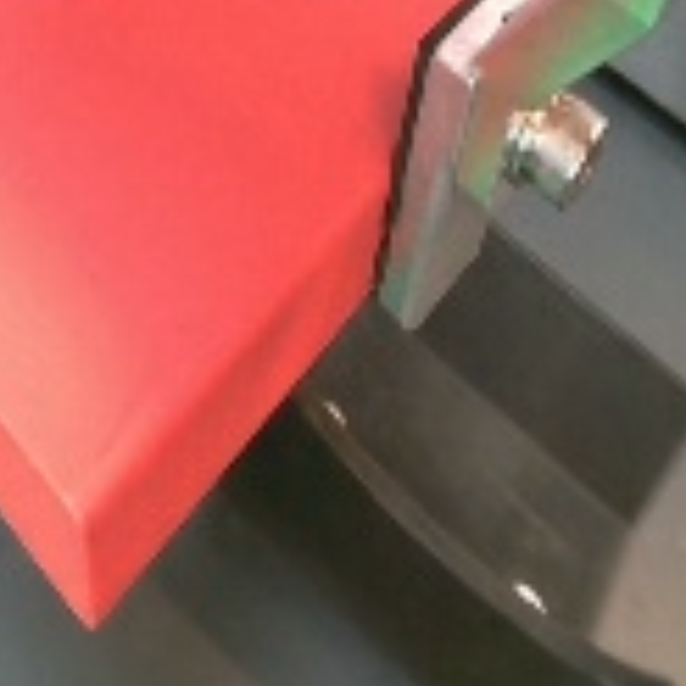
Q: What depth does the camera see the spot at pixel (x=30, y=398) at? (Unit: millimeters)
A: 100 millimeters
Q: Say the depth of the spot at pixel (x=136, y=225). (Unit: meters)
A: 0.114 meters
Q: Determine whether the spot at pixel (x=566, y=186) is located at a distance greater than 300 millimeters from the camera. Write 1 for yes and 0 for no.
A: 0
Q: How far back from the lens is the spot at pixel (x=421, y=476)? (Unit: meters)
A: 0.302 meters
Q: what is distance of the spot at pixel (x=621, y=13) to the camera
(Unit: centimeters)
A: 10.6 centimeters
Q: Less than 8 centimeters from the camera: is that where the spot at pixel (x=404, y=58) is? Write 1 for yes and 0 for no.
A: 0
